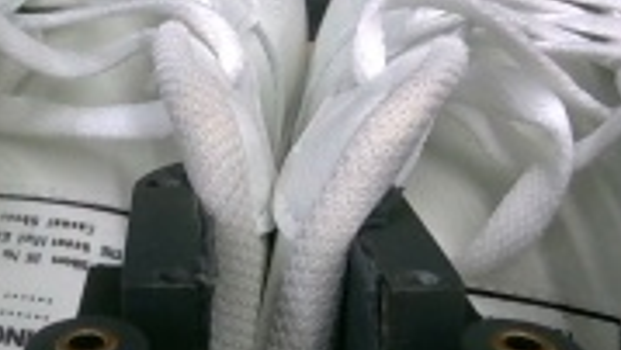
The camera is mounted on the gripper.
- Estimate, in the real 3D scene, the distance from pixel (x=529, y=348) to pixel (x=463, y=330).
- Around 0.006 m
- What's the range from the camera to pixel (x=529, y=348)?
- Around 0.078 m
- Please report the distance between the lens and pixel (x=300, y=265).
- Around 0.092 m
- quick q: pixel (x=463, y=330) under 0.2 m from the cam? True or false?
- True
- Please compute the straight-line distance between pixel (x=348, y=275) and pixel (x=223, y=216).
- Around 0.017 m
